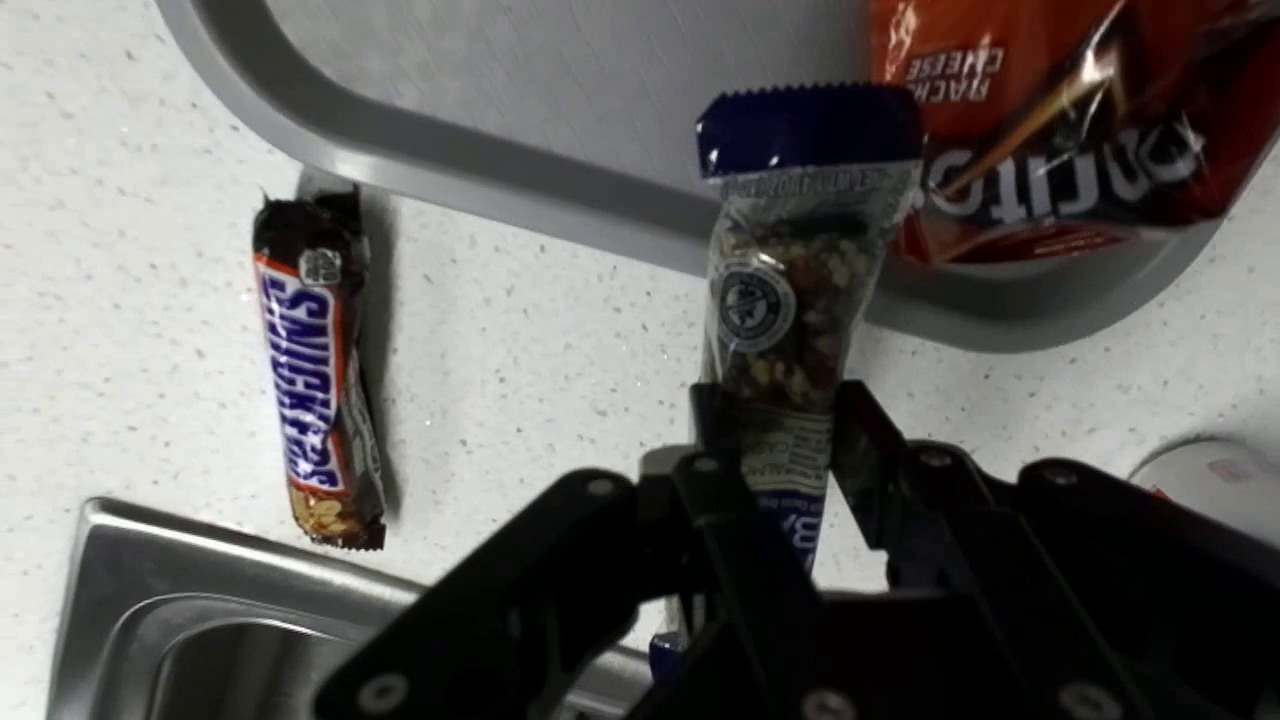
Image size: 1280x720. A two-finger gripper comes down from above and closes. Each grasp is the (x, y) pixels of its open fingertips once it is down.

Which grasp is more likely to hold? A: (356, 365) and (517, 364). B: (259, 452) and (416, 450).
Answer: B

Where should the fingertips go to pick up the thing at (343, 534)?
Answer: [[251, 329], [417, 336]]

